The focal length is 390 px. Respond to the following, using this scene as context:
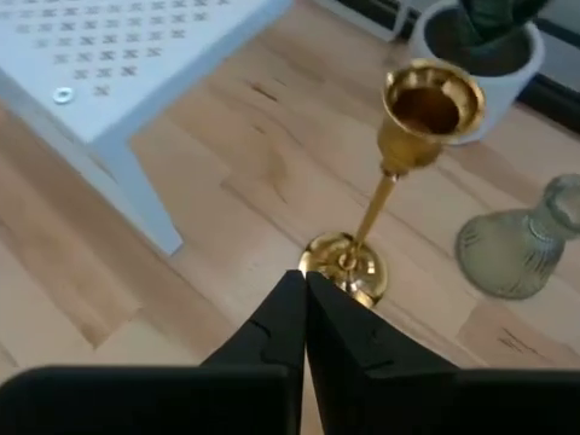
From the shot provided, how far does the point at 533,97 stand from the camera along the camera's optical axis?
369 millimetres

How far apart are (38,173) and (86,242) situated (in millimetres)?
87

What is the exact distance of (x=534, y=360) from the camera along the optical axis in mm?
280

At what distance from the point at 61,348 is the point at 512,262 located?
32.5 cm

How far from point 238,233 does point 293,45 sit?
8.51 inches

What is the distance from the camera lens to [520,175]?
1.133 ft

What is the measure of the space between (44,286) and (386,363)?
1.022 feet

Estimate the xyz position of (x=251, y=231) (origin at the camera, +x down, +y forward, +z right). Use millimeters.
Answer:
(11, 317, -31)

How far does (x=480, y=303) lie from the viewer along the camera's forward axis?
0.973 feet

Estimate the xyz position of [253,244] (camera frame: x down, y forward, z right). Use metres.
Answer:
(0.022, 0.312, -0.030)

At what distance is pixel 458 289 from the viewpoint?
30.1 cm

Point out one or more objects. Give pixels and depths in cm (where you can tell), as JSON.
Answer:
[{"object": "plant", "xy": [483, 48], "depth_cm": 29.4}, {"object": "pale-green glass holder", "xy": [533, 242]}]

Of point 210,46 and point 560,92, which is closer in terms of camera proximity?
point 210,46

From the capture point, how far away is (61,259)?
30.3cm

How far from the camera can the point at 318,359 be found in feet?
0.274

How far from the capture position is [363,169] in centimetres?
34.4

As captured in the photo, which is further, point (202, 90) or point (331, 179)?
point (202, 90)

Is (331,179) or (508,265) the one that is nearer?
(508,265)
